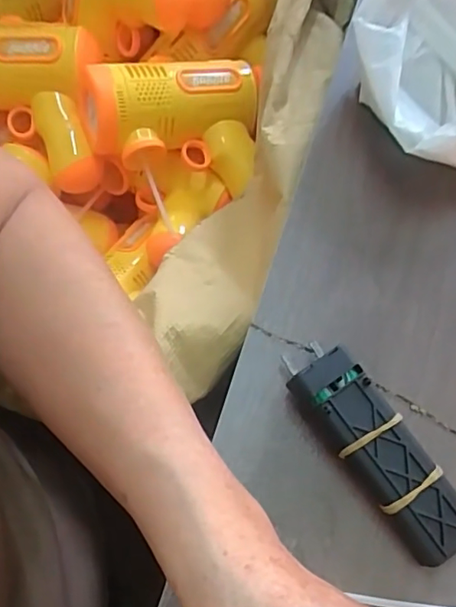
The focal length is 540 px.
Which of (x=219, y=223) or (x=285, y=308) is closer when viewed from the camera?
(x=285, y=308)

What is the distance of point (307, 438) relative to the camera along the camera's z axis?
0.269 meters

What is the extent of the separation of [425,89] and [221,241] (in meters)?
0.147

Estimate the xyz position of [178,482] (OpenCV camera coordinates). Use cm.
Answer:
(-1.7, 6.2, 17.9)

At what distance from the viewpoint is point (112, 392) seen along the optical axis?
0.205 meters

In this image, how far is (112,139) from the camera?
44.0 centimetres

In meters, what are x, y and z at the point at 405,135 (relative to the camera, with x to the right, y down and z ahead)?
(0.092, -0.082, 0.311)

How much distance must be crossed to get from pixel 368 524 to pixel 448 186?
0.202 meters

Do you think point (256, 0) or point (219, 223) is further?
point (256, 0)

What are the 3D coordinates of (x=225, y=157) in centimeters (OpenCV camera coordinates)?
(-0.3, -10.9, 46.7)

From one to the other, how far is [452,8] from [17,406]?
339mm

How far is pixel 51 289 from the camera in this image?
229mm

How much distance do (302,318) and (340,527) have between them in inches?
4.37

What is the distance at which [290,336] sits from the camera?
290 millimetres

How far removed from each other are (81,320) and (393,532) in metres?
0.176

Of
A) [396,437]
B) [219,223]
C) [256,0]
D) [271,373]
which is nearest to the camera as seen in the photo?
[396,437]

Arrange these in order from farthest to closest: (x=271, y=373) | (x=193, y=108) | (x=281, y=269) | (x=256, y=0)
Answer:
(x=256, y=0)
(x=193, y=108)
(x=281, y=269)
(x=271, y=373)

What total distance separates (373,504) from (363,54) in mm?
234

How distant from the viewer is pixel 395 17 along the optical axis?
343 millimetres

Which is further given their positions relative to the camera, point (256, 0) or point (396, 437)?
point (256, 0)

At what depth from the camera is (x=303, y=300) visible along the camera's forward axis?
11.86 inches

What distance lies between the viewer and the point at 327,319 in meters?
0.296

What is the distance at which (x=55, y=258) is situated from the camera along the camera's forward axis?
0.237 m
